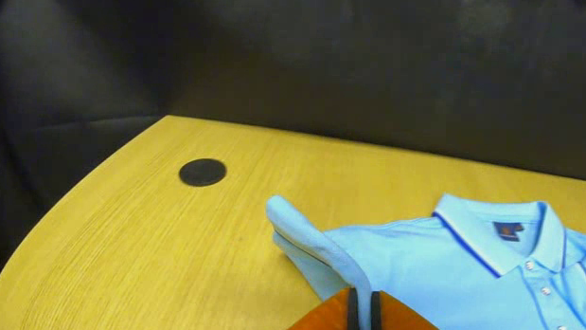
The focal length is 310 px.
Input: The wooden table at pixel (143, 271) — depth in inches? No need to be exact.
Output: 8 inches
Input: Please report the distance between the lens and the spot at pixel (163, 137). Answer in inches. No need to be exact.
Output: 16 inches
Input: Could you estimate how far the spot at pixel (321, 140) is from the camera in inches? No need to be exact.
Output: 16 inches
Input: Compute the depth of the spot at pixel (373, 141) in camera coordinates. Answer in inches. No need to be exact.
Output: 16 inches
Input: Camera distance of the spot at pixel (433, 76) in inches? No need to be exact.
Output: 13 inches
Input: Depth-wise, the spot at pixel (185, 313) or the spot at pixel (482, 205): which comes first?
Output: the spot at pixel (185, 313)
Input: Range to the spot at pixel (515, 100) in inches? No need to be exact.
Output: 12 inches
